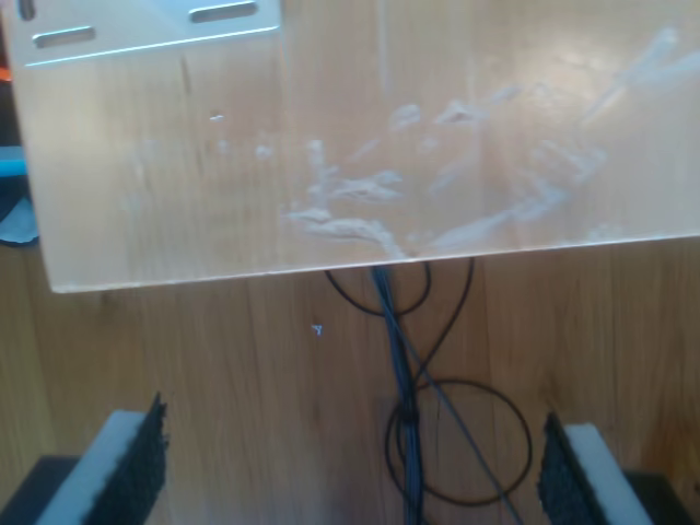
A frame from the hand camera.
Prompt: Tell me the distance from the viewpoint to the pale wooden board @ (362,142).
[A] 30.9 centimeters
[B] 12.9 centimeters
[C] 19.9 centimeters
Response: [A]

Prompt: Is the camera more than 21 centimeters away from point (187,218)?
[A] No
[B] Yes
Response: [B]

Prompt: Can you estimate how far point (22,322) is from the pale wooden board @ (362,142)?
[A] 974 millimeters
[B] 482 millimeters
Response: [B]

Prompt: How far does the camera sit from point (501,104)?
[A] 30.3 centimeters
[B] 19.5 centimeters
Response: [A]

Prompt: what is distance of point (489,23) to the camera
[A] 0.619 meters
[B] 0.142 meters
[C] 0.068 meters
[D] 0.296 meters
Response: [D]

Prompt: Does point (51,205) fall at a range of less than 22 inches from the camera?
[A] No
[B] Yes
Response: [B]

